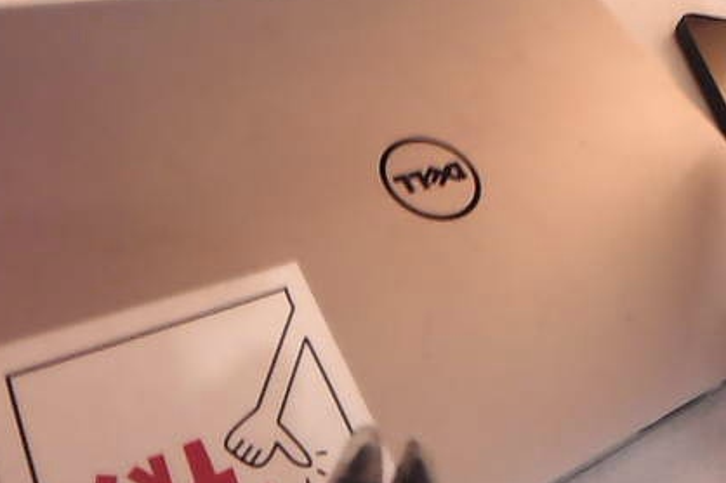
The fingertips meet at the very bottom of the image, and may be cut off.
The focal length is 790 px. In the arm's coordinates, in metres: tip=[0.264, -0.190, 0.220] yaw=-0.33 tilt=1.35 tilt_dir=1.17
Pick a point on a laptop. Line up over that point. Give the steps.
Laptop: at (329, 155)
Going straight down, the gripper lands: below the image
Offset right in the image ≈ -0.010 m
Offset up in the image ≈ 0.167 m
Image right, in the arm's axes = (cos(yaw), sin(yaw)) = (cos(-0.33), sin(-0.33)) = (0.946, -0.324)
Image up, in the arm's axes = (-sin(yaw), cos(yaw)) = (0.324, 0.946)
Move = offset right × image right + offset up × image up = -0.010 × (0.946, -0.324) + 0.167 × (0.324, 0.946) = (0.045, 0.161) m
Target = tip + move = (0.264, -0.190) + (0.045, 0.161) = (0.309, -0.029) m
Length of the move = √(0.045² + 0.161²) = 0.167 m
Lined up before the move (within 0.02 m)? 0.167 ≥ 0.02, so no
